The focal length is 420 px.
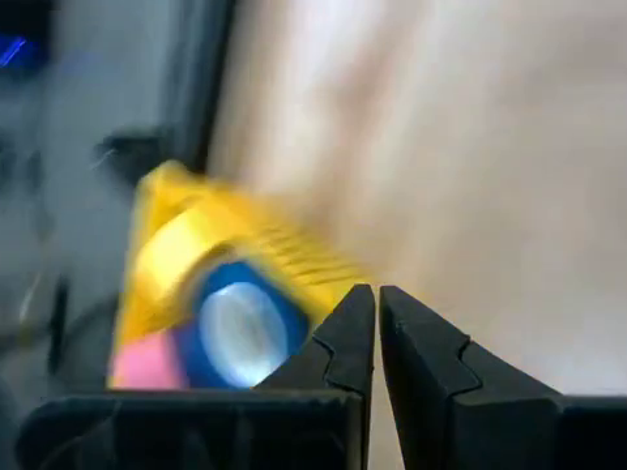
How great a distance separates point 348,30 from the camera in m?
0.18

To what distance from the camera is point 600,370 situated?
0.14m

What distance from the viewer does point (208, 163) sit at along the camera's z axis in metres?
0.25

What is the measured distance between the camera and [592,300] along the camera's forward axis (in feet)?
0.45

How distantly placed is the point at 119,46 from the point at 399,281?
2.00 m

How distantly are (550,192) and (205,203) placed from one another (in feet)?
0.44

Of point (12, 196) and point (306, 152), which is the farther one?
point (12, 196)

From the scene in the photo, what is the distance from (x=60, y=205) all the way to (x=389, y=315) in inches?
106.84

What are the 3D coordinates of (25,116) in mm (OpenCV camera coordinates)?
(-1670, -687, 2530)

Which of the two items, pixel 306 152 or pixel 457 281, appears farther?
pixel 306 152

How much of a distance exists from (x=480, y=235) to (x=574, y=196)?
1.36 inches

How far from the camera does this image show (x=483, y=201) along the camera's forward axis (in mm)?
155

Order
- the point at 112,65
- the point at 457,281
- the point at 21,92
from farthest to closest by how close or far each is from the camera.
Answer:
the point at 21,92, the point at 112,65, the point at 457,281

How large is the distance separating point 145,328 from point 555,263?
18.3 cm

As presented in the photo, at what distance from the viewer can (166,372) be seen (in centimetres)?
19.4

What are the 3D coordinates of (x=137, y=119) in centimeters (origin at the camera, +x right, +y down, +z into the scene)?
(-73.5, -48.5, 181.2)

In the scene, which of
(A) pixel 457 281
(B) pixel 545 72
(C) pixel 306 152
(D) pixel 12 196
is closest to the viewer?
(B) pixel 545 72

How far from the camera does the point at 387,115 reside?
175 millimetres

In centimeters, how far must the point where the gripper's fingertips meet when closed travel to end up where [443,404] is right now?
5.0

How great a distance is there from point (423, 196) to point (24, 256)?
3339mm

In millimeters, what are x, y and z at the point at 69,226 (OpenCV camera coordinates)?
(-1325, -46, 2364)

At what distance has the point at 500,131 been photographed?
148 millimetres

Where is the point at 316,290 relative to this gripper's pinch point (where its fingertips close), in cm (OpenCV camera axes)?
(-1.5, -0.1, 3.9)

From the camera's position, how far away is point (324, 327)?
0.263ft

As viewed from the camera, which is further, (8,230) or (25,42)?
(8,230)

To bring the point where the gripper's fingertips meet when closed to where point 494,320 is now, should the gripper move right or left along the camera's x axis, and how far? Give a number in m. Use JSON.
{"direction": "right", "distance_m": 0.054}

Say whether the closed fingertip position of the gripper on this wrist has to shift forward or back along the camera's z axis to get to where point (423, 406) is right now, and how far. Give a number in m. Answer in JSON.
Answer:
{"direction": "back", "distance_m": 0.041}
